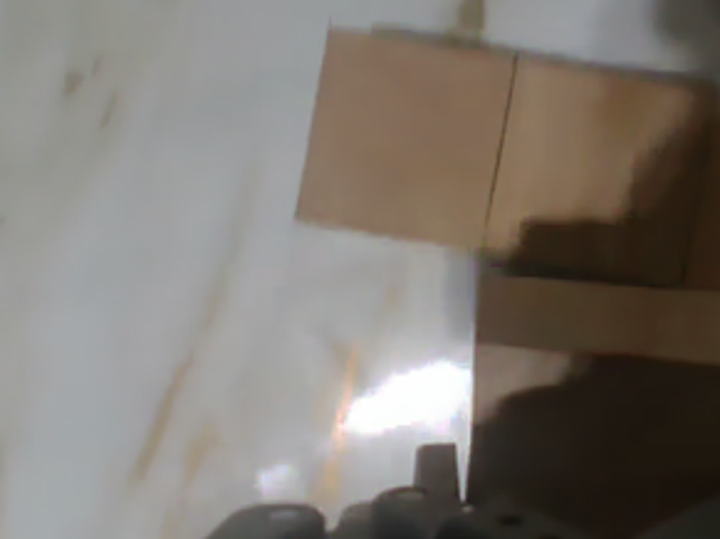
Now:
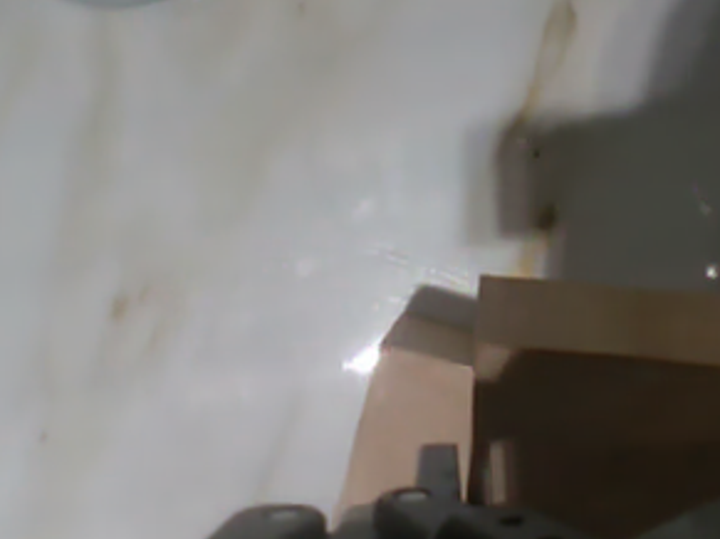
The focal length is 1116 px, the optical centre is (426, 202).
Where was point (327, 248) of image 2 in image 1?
[278, 2]
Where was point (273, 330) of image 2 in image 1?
[229, 90]
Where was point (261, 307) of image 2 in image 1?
[215, 69]
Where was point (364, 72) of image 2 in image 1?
out of view
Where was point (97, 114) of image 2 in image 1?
out of view
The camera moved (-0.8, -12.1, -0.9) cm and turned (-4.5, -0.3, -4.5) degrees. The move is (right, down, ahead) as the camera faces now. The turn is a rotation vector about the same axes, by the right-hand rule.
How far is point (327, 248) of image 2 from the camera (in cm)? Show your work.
In image 1: (278, 2)
Lens distortion: small
With the camera's turn undone = (278, 2) rotated by (4.5, 0.3, 4.5) degrees = (301, -101)
Parallax in y = -101 - 248 = -349 px
Pixels from centre = -101 - 202 = -303 px
Depth = (focal length * move down - pixels from centre * move ahead) / parallax = (1116 * (-12.1) - (-303) * (-0.9)) / (-349) = (-13503.6 - 272.7) / (-349) = -13776.3 / (-349) = 39.5 cm
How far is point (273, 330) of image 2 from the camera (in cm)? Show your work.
In image 1: (229, 90)
Lens distortion: small
With the camera's turn undone = (229, 90) rotated by (4.5, 0.3, 4.5) degrees = (246, -14)
Parallax in y = -14 - 330 = -344 px
Pixels from centre = -14 - 202 = -216 px
Depth = (focal length * move down - pixels from centre * move ahead) / parallax = (1116 * (-12.1) - (-216) * (-0.9)) / (-344) = (-13503.6 - 194.4) / (-344) = -13698 / (-344) = 39.8 cm
